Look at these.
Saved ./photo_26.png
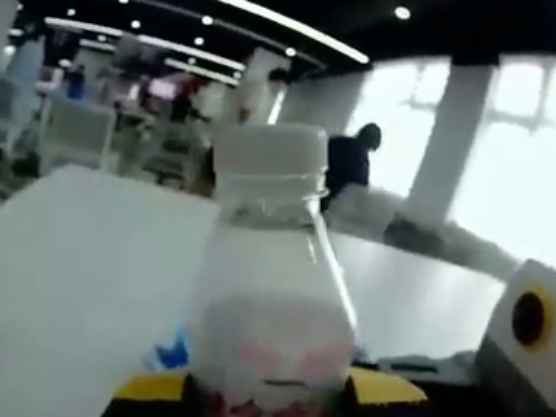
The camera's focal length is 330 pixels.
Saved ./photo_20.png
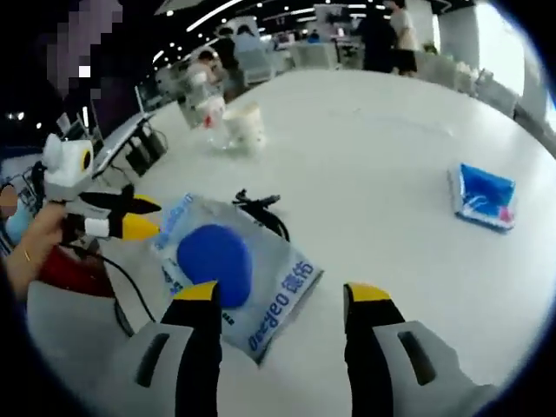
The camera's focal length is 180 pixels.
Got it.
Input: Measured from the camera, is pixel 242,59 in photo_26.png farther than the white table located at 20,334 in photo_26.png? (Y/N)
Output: Y
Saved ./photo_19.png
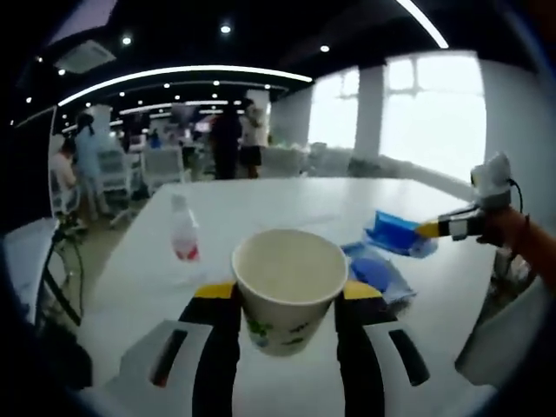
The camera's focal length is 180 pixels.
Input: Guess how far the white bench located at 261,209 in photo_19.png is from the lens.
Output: approx. 2.2ft
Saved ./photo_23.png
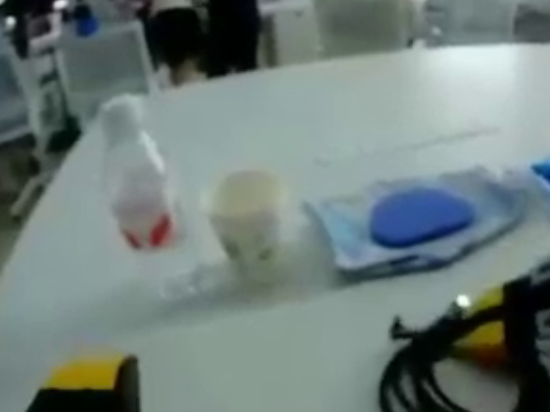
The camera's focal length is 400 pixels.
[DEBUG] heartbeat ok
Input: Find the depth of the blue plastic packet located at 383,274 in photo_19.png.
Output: approx. 1.1ft
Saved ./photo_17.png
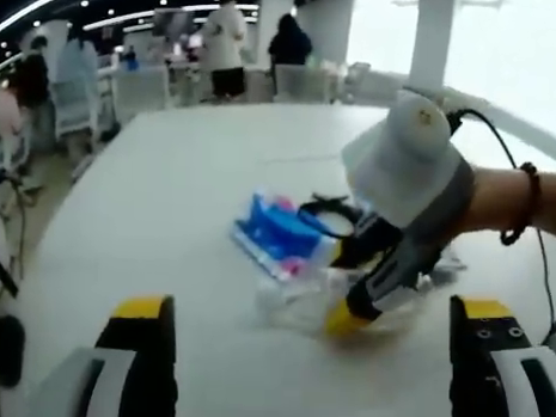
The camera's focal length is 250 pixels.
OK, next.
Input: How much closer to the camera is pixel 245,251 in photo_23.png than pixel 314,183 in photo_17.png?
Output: 0.5ft
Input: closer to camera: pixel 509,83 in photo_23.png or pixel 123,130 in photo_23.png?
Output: pixel 123,130 in photo_23.png
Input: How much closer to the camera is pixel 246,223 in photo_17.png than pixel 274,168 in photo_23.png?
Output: 0.6ft
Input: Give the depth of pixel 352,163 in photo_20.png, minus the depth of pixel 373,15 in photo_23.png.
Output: -5.0ft
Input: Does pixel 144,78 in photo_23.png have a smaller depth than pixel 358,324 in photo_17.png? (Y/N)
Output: N
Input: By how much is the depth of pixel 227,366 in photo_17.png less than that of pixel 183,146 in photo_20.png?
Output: 0.9ft
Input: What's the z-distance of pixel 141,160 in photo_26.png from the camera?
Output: approx. 9.8ft
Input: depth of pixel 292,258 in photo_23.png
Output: approx. 1.2ft
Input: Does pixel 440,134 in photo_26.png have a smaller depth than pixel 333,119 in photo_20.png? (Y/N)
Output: N
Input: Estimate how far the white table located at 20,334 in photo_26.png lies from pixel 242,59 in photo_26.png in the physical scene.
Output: approx. 20.9ft
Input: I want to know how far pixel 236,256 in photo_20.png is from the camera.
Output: approx. 0.6ft
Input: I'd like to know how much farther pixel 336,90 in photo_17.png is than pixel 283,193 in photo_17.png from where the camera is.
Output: approx. 7.5ft
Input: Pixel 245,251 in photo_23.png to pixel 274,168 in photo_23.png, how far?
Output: approx. 0.7ft
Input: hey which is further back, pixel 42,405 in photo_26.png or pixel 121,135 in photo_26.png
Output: pixel 121,135 in photo_26.png
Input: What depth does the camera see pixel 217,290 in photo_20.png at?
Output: approx. 0.3ft
